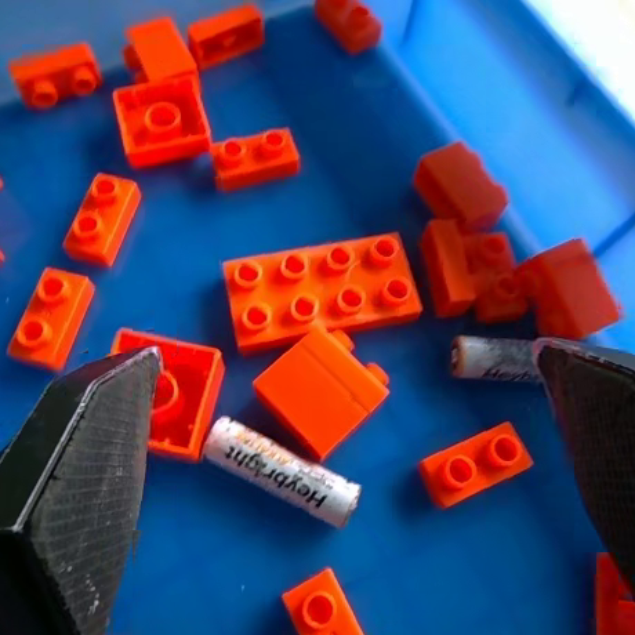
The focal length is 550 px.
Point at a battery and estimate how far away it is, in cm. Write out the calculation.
Pixel: (236, 447)
Endpoints: (208, 434), (354, 510)
Apparent size = √((354 − 208)² + (510 − 434)²) = 165 px
Actual size ≈ 4.5 cm
Depth = focal length × actual size ÷ apparent size = 550 × 4.5 ÷ 165 = 15.0 cm
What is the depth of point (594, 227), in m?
0.164
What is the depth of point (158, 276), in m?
0.184
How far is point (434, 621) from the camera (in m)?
0.147
